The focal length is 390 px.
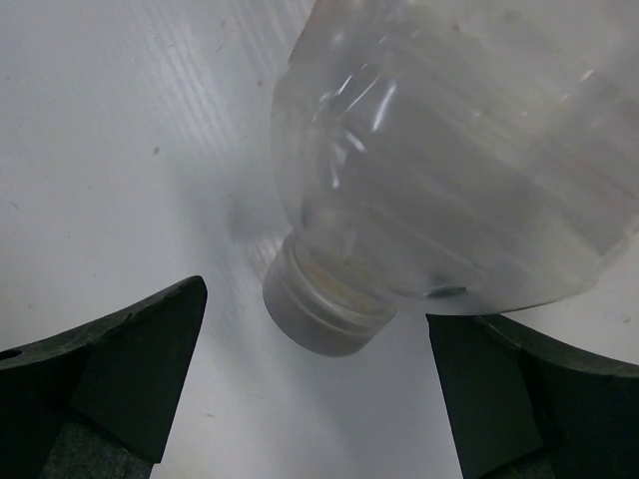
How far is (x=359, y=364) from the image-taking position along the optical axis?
0.185 m

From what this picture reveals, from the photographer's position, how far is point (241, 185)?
0.152 m

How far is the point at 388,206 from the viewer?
14.2 centimetres

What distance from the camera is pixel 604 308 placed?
0.155 m

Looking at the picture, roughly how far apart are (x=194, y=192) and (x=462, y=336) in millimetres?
113

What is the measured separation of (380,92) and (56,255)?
0.163m

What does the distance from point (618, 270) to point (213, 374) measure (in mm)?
188

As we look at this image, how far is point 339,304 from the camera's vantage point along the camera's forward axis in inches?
5.75

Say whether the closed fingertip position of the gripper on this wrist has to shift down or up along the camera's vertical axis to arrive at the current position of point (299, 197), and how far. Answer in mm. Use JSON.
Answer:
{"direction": "up", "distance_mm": 34}

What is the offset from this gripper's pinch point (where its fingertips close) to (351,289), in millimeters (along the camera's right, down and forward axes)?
(15, 1, -2)

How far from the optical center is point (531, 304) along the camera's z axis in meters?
0.157

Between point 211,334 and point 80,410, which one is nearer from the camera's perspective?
point 80,410

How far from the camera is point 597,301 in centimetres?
15.4

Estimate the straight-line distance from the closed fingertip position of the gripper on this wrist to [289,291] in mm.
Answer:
10

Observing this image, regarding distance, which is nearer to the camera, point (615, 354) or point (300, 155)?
point (300, 155)

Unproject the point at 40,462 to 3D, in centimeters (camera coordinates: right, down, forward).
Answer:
(-5.2, 4.1, 7.0)

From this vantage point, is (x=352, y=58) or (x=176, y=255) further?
(x=176, y=255)

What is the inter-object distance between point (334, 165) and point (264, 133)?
0.028 m

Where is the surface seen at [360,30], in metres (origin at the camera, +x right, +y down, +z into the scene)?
(0.010, -0.066, 0.124)

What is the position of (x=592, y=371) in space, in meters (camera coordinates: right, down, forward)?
(0.041, 0.021, 0.061)

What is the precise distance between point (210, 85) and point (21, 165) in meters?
0.093

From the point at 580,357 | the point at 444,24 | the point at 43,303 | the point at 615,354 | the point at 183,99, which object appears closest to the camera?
the point at 580,357

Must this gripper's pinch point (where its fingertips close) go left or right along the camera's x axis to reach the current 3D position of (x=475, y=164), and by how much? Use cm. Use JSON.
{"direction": "right", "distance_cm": 5.6}

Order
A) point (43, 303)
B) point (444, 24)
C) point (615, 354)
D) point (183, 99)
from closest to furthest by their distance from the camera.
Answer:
point (444, 24)
point (183, 99)
point (615, 354)
point (43, 303)

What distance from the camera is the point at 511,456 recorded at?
7.9 cm

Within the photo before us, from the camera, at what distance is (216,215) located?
0.524 ft

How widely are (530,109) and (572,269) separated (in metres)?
0.065
